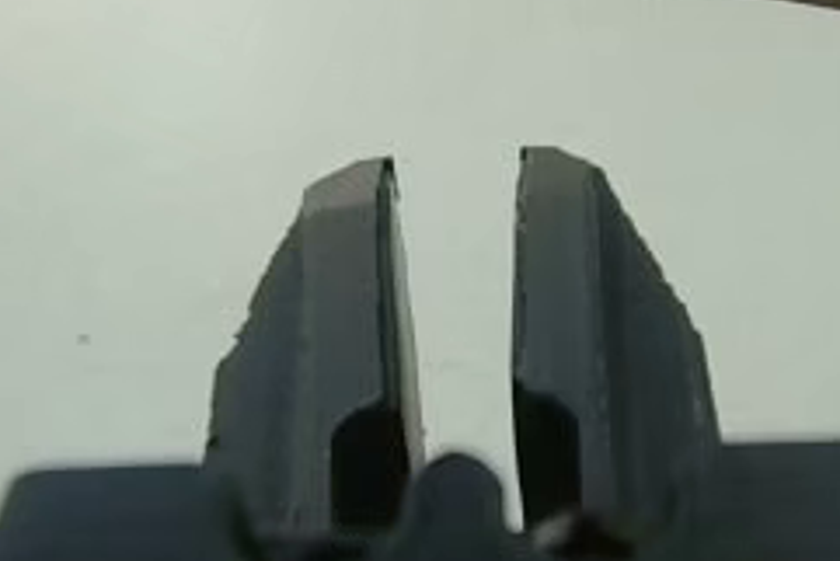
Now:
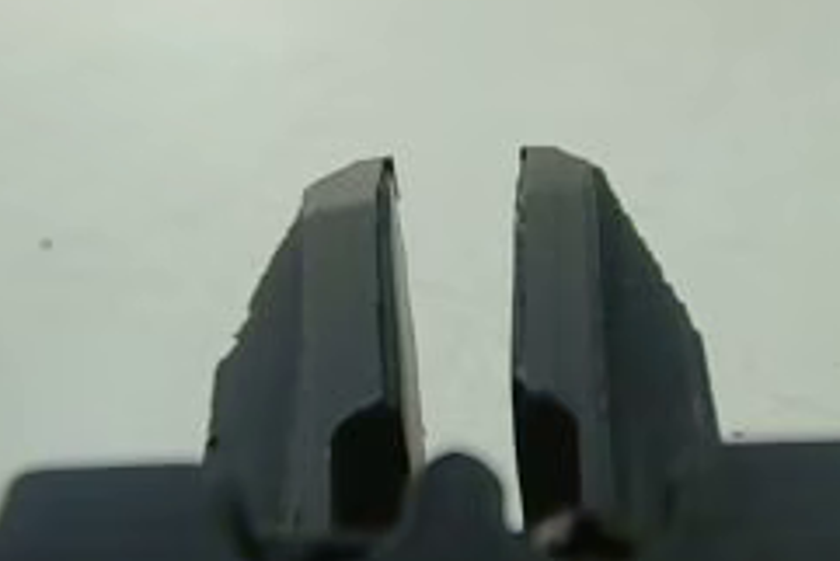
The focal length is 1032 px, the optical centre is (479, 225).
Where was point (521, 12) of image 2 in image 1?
[501, 78]
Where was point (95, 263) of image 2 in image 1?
[99, 343]
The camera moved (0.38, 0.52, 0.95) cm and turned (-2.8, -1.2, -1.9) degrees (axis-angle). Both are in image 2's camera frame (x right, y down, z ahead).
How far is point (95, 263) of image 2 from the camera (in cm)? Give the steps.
Same point in image 1: (99, 343)
Lens distortion: small
With the camera's turn undone = (99, 343) rotated by (2.8, 1.2, 1.9) degrees = (122, 279)
Parallax in x = 122 - 95 = 27 px
Pixels from centre = 122 - 479 = -357 px
Depth = (focal length · move right - pixels from centre · move ahead) / parallax = (1032 · 0.38 - (-357) · 0.95) / 27 = (392.16 - (-339.15)) / 27 = 731.31 / 27 = 27.1 cm
